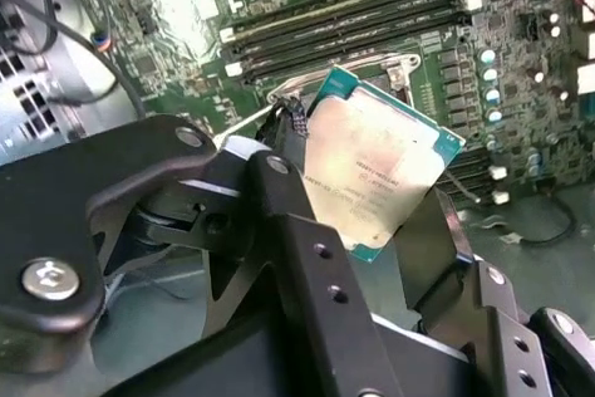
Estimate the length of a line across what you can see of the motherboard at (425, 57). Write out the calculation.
True span ≈ 29.6 cm
Opposite edges: (117, 57), (593, 57)
Apparent span = 593 − 117 = 476 px
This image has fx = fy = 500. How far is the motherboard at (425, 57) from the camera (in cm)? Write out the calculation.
Distance from the camera = focal length × true span / apparent span = 500 × 29.6 / 476 = 31.1 cm
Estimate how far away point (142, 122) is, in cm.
10.4
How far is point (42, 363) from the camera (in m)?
0.062
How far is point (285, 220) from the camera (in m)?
0.093
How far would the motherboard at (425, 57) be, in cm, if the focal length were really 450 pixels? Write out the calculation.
Distance from the camera = focal length × true span / apparent span = 450 × 29.6 / 476 = 28.0 cm
